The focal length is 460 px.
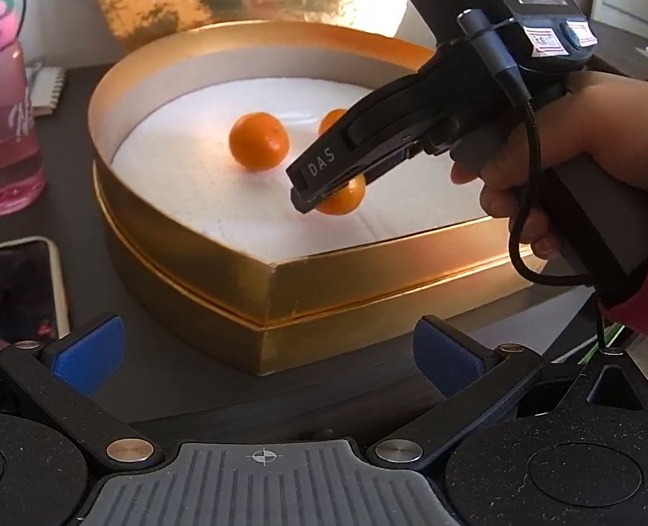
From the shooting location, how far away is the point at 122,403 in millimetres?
209

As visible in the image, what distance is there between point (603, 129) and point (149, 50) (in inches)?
13.37

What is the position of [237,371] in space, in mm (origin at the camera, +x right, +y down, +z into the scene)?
(-45, 59, 236)

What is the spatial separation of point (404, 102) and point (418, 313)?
5.46 inches

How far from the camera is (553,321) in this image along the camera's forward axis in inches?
14.42

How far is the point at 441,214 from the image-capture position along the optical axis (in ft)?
1.114

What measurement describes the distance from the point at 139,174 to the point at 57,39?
0.290 meters

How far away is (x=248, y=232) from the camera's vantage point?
290mm

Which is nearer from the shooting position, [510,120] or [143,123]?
[510,120]

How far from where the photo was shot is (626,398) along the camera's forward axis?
78 mm

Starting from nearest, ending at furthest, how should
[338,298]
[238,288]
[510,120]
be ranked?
[510,120] → [238,288] → [338,298]

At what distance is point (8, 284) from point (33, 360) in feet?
0.638

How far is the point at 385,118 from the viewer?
0.163m

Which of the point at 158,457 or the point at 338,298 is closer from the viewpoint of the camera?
the point at 158,457

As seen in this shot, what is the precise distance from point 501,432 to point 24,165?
0.329 m

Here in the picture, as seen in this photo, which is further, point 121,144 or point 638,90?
point 121,144

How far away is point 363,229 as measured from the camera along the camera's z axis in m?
0.312

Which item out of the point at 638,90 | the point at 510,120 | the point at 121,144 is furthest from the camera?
the point at 121,144

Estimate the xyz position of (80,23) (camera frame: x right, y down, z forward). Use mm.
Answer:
(-282, -279, 426)

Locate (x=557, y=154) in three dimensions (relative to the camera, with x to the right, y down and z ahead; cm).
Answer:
(8.7, -3.7, 14.9)

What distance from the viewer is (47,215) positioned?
0.286 meters

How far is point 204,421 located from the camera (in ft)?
0.735
